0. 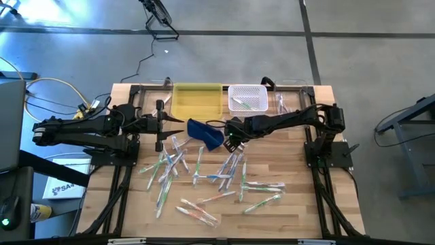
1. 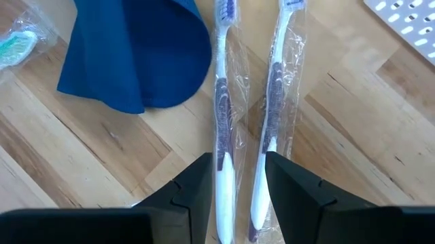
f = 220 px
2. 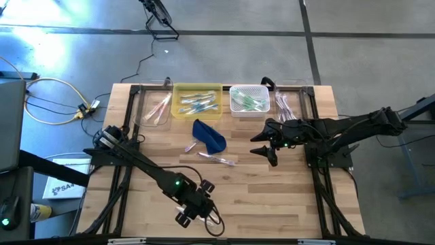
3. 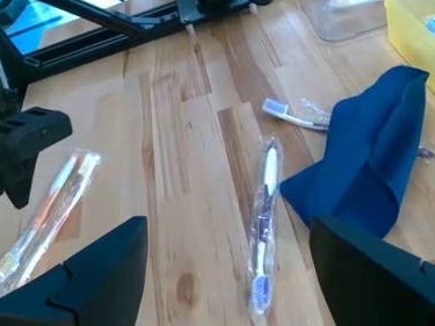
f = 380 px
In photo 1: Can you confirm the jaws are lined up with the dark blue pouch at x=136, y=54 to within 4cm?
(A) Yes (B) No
B

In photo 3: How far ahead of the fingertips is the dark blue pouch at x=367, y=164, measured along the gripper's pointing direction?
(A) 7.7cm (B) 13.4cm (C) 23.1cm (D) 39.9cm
C

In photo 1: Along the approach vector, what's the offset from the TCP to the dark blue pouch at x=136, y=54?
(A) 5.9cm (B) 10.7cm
A

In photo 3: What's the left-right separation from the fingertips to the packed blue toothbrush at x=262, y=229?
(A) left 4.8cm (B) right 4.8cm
B

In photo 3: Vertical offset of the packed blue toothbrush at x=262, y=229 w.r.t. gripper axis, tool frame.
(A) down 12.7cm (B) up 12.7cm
A

